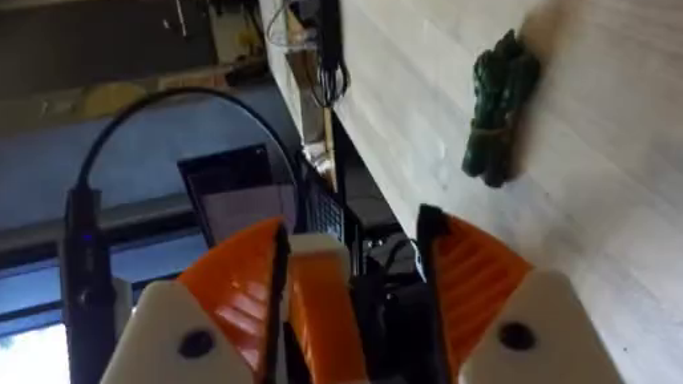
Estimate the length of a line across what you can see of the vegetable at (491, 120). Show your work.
Physical size ≈ 9.5 cm
Opposite edges: (476, 176), (516, 36)
Size in the image = √((516 - 476)² + (176 - 36)²) = 146 px
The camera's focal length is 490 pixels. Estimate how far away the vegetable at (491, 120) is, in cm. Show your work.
Depth = focal length · physical size / size in the image = 490 · 9.5 / 146 = 31.9 cm
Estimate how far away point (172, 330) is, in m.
0.126
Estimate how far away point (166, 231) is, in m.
3.286
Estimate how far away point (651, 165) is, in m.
0.231
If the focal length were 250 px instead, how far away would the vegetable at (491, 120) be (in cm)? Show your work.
Depth = focal length · physical size / size in the image = 250 · 9.5 / 146 = 16.3 cm
